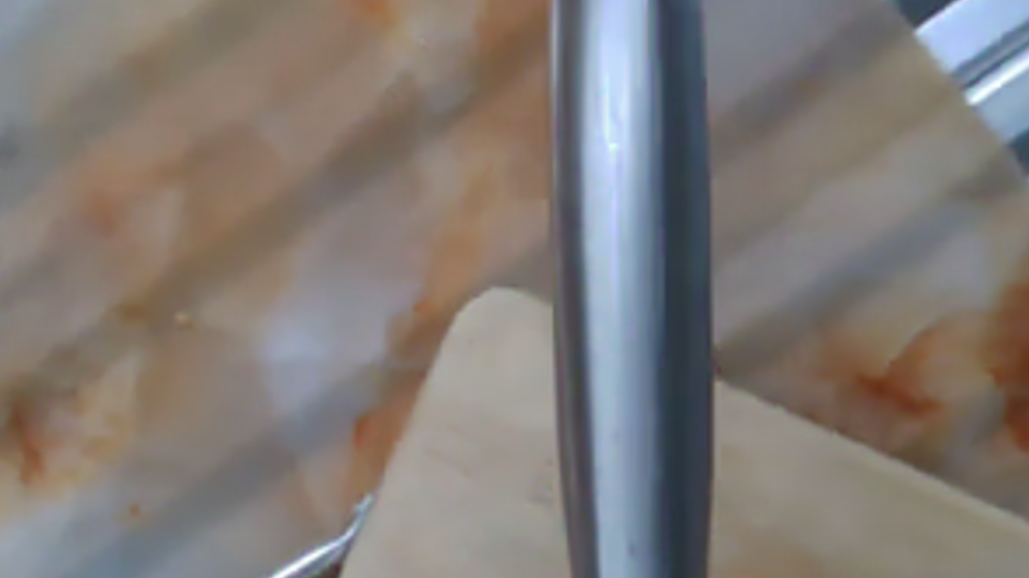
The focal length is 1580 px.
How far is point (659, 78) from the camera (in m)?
0.152
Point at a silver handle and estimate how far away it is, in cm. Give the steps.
Location: (631, 22)
Opposite edges: (558, 258), (709, 256)
Size in pixels = √((709 − 558)² + (258 − 256)²) = 151 px
Real size ≈ 1.5 cm
Depth = focal length × real size / size in pixels = 1580 × 1.5 / 151 = 15.7 cm
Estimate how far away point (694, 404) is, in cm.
15.8
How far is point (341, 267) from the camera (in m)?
0.336
